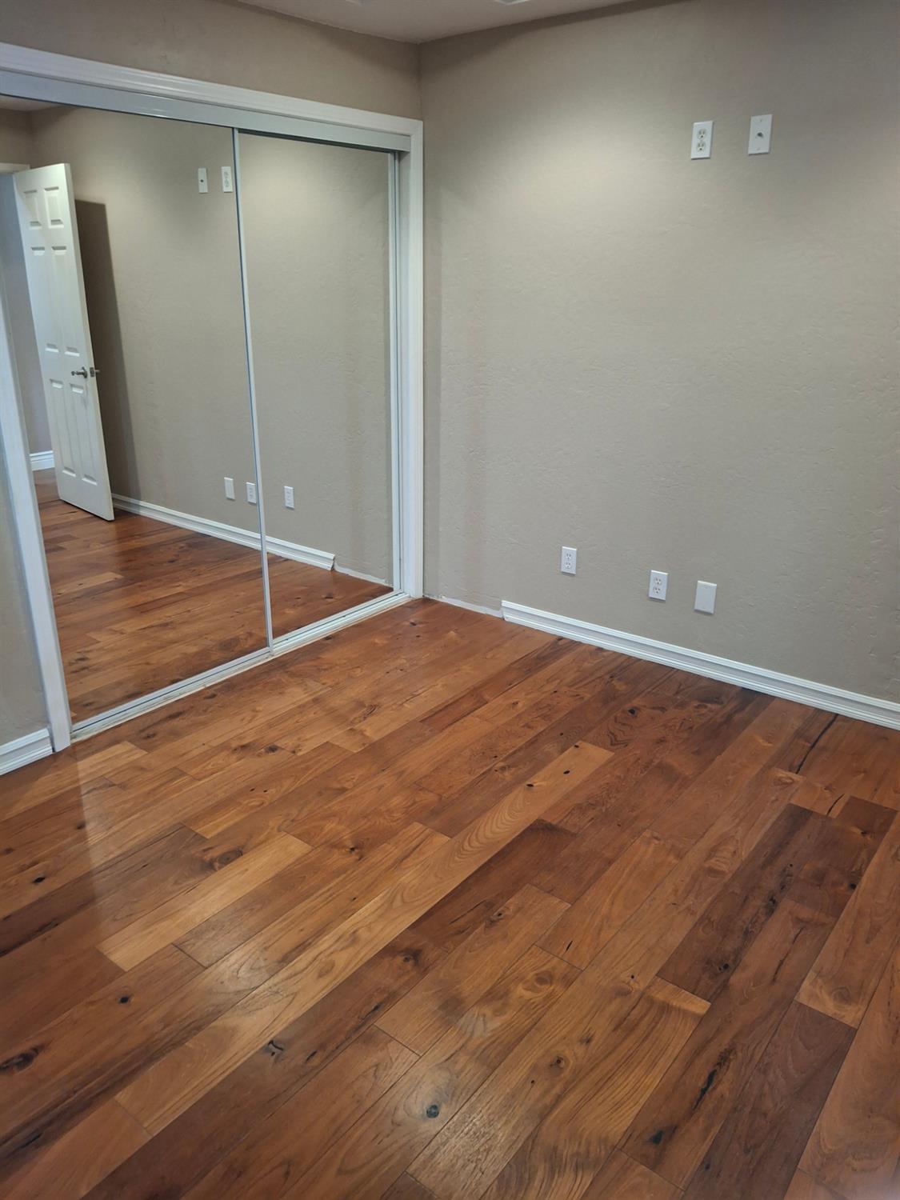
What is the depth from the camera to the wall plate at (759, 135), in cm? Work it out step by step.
Edge pixels: (762, 115), (758, 155)
True size parallel to the image plane: about 13.2 cm
Size in pixels = sqrt((762 - 758)^2 + (155 - 115)^2) = 40 px
Focal length: about 870 px
Depth = focal length * true size / size in pixels = 870 * 13.2 / 40 = 287.1 cm
